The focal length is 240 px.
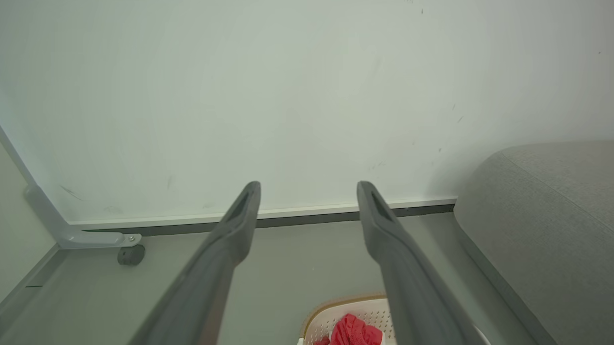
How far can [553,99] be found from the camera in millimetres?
648

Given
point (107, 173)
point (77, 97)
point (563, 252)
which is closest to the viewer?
point (563, 252)

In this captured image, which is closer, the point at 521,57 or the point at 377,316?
the point at 377,316

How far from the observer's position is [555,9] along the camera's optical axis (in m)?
0.523

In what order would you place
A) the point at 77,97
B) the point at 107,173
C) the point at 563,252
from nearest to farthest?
the point at 563,252
the point at 77,97
the point at 107,173

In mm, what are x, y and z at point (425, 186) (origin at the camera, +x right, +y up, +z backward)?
(379, -45, -757)

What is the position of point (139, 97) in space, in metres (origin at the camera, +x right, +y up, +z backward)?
(-0.371, 0.167, -0.528)

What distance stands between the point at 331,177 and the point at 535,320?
54.4 centimetres

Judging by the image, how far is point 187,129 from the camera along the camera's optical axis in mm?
578

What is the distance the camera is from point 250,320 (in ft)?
1.755

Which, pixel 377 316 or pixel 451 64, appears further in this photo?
pixel 451 64

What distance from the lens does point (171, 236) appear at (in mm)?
722

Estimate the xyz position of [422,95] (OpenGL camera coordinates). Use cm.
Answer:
(29.1, 19.3, -60.2)

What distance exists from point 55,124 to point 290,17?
58.5cm

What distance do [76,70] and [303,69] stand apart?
476 mm

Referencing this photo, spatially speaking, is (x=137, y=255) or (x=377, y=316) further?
(x=137, y=255)

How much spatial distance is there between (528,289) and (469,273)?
186 millimetres

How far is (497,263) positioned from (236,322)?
0.610m

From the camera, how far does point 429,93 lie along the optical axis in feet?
1.974

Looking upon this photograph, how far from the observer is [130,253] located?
2.019ft

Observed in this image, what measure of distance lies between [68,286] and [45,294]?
0.171ft

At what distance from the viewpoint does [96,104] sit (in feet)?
1.712

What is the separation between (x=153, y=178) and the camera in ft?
2.081
